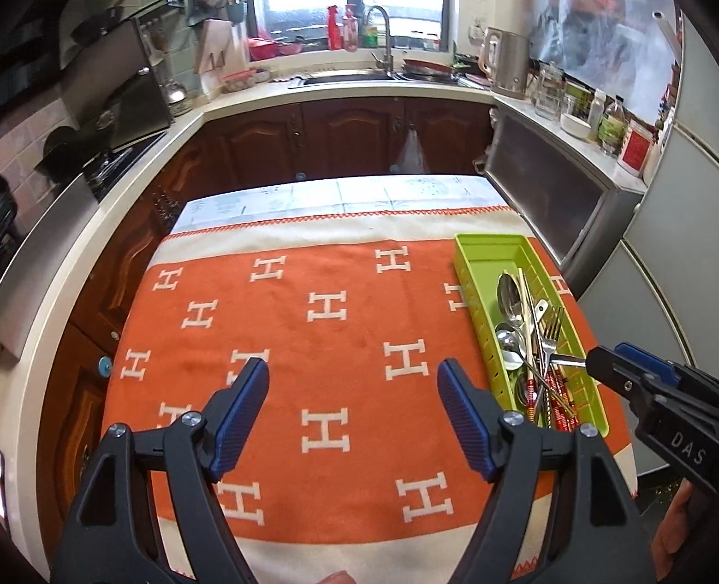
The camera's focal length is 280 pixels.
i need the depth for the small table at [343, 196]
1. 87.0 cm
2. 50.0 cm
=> 2
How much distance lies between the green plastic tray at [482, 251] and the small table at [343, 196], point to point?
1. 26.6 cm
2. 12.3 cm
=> 1
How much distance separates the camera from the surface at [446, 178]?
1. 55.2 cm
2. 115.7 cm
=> 1
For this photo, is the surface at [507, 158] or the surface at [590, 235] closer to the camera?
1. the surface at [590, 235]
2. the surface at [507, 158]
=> 1
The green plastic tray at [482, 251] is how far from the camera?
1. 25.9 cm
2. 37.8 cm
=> 2
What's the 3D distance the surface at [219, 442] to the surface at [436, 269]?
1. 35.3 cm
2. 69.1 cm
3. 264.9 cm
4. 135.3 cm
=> 1
